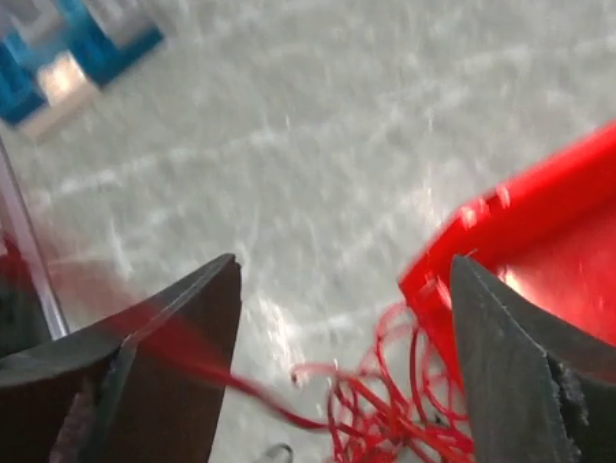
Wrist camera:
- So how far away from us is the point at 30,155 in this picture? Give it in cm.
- 42.5 cm.
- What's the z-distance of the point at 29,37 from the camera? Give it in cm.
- 39.7 cm.
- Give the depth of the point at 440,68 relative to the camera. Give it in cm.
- 34.1 cm.
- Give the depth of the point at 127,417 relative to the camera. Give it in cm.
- 8.6 cm.
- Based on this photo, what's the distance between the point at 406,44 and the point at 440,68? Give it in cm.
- 3.2 cm.
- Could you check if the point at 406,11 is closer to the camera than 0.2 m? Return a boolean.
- False
